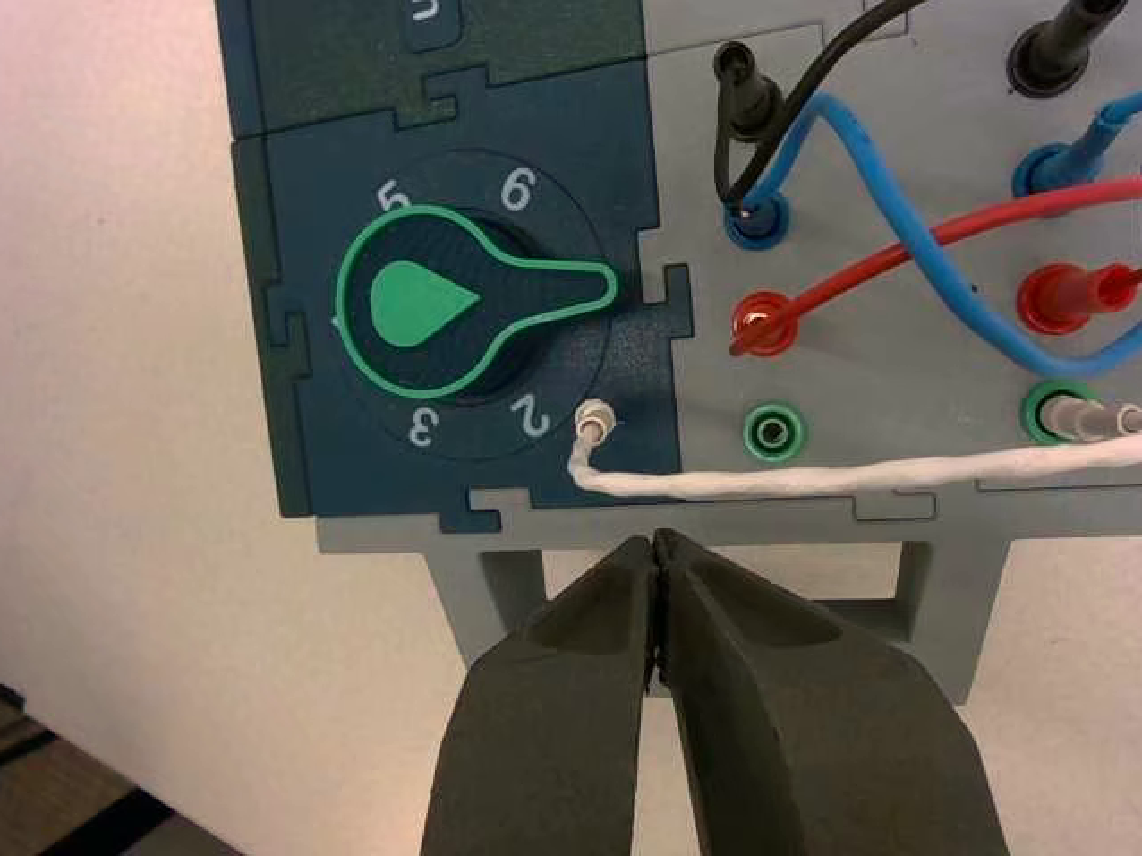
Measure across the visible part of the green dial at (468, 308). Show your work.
Real size ~ 3.7 cm
Endpoints: (437, 398), (493, 239)
Size in pixels = sqrt((493 - 437)**2 + (398 - 239)**2) = 169 px
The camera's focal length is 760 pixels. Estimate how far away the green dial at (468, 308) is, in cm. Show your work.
Depth = focal length * real size / size in pixels = 760 * 3.7 / 169 = 16.6 cm
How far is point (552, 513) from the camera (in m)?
0.19
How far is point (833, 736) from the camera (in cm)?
7.2
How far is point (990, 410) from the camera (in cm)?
16.0
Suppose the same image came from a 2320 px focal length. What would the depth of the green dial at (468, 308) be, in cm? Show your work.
Depth = focal length * real size / size in pixels = 2320 * 3.7 / 169 = 50.8 cm
